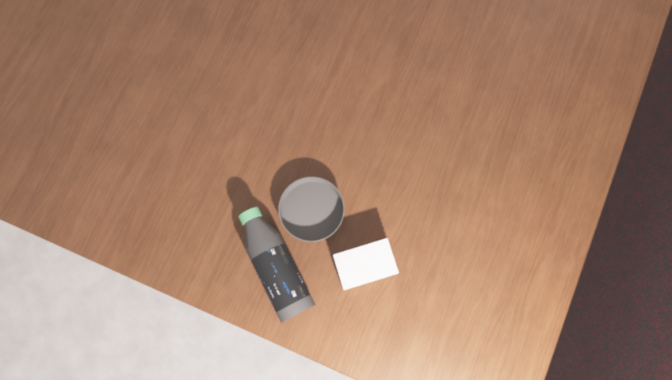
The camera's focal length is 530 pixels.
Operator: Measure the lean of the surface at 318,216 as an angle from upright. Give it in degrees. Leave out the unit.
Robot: 90
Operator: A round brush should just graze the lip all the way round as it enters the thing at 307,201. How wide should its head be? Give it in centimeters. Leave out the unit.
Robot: 9
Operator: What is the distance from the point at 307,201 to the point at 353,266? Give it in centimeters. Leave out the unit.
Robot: 12
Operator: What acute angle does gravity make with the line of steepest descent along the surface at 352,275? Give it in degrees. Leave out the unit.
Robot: 90
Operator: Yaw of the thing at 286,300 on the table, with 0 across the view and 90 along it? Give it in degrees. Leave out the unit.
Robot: 63
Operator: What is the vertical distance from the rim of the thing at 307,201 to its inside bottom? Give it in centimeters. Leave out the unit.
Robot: 2
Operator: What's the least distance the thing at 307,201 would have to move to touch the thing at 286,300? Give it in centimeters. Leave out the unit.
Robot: 1
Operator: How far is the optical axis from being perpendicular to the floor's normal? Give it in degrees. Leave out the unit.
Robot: 79
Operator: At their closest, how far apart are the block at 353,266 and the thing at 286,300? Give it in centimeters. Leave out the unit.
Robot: 4
